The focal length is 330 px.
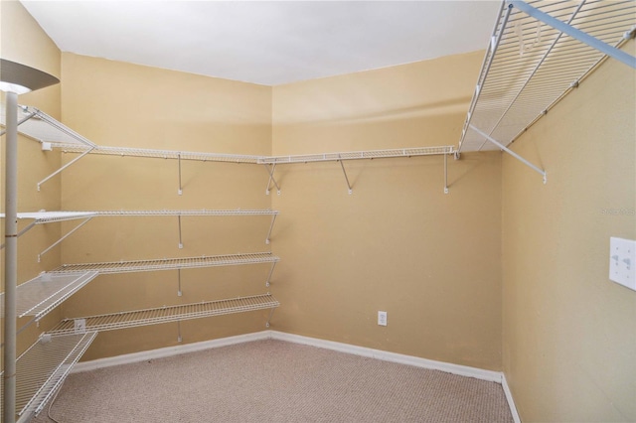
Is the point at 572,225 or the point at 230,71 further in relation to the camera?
the point at 230,71

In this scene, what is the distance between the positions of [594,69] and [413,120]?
1422mm

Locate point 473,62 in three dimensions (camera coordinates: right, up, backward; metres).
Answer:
(1.01, 0.97, -2.11)

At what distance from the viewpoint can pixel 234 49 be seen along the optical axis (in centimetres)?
213

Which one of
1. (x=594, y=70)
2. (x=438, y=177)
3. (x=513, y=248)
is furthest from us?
(x=438, y=177)

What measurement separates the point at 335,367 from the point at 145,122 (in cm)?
222

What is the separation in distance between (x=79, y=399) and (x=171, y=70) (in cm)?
224

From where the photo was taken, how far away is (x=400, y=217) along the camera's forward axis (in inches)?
91.5

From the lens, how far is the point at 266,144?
2.71 meters

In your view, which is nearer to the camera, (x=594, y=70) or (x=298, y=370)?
(x=594, y=70)

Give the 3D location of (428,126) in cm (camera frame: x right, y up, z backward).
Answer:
(76, 59, -224)

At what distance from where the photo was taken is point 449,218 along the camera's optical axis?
2199 mm

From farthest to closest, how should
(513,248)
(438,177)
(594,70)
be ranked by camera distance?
1. (438,177)
2. (513,248)
3. (594,70)

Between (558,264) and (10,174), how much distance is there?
72.3 inches

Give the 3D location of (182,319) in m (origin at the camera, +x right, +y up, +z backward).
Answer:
(-0.94, -0.75, -2.26)

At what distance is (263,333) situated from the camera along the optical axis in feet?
8.93

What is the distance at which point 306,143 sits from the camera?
8.54 ft

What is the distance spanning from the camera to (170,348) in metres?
2.45

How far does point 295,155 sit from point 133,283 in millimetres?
1531

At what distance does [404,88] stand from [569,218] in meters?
1.55

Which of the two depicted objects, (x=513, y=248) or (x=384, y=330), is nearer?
(x=513, y=248)

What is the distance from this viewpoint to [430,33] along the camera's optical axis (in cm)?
191

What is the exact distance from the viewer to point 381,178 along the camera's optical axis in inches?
93.6
